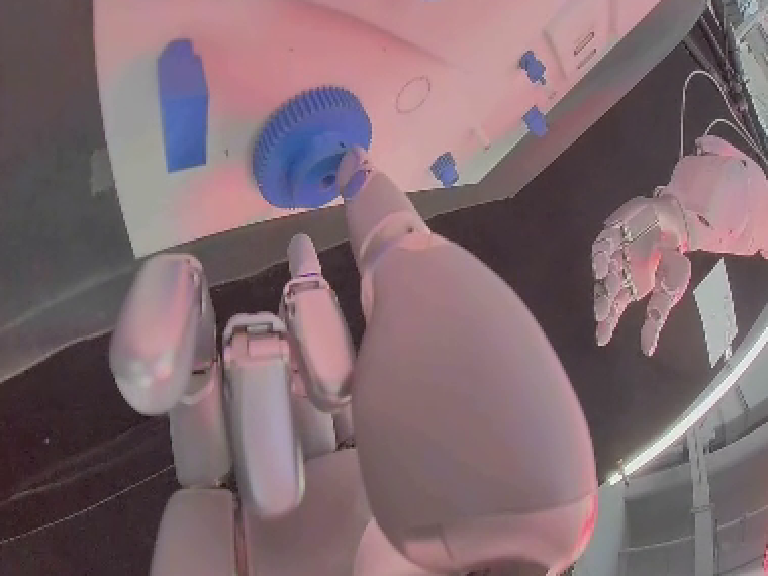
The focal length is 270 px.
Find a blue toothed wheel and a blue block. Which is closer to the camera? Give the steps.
Blue toothed wheel: at (300, 152), depth ≈ 11.1 cm
Blue block: at (180, 81), depth ≈ 5.1 cm
Comparison: 5.1 < 11.1
Closer: blue block
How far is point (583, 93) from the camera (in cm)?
29.1
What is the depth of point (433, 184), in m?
0.292
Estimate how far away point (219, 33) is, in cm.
6.1
